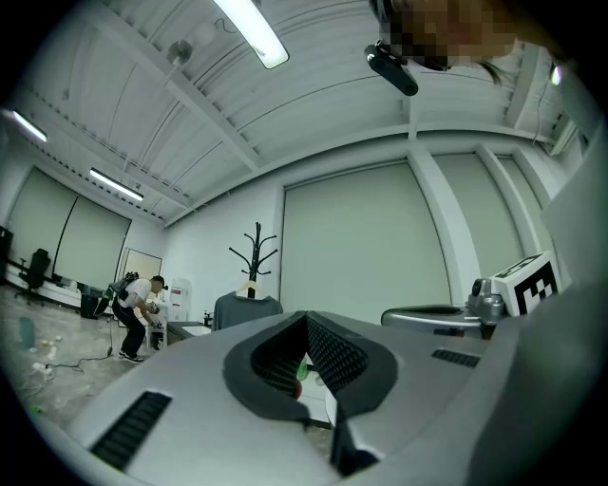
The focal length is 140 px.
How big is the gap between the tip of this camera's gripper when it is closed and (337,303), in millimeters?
1269

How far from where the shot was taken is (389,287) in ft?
3.63

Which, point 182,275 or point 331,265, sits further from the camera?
point 182,275

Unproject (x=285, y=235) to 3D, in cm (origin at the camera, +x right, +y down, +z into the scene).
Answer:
(-21.9, -8.8, 168.4)

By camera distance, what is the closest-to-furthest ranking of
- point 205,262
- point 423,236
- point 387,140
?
point 423,236
point 387,140
point 205,262

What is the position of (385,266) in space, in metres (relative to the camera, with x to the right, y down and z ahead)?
(0.730, 0.207, 1.180)

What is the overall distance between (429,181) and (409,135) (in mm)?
665

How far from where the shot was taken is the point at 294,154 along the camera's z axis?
1538 millimetres

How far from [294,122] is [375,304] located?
204.6 cm

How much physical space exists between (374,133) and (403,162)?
0.50 meters

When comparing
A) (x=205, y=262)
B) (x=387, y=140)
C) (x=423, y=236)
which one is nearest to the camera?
(x=423, y=236)

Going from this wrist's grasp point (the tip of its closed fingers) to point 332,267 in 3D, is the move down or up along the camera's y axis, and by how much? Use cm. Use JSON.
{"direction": "down", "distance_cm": 18.0}

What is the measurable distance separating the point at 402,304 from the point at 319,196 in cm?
142.7

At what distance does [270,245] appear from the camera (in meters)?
1.51

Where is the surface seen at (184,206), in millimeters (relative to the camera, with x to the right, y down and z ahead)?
(-2473, -768, 2428)

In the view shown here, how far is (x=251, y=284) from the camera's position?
0.95m

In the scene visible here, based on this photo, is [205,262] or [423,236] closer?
[423,236]

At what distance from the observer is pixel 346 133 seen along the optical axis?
4.745 feet

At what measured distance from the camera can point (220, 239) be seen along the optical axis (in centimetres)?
191.1

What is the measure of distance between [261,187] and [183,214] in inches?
88.67

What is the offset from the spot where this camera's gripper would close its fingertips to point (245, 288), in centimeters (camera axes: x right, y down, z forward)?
(-41.7, 26.2, 83.1)

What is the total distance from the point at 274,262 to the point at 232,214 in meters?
1.06

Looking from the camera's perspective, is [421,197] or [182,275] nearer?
[421,197]

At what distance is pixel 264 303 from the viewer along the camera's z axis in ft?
2.98

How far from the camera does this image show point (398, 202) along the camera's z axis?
1.30m

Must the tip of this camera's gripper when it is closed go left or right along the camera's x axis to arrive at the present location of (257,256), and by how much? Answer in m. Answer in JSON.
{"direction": "left", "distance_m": 0.374}

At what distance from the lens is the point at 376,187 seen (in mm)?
1439
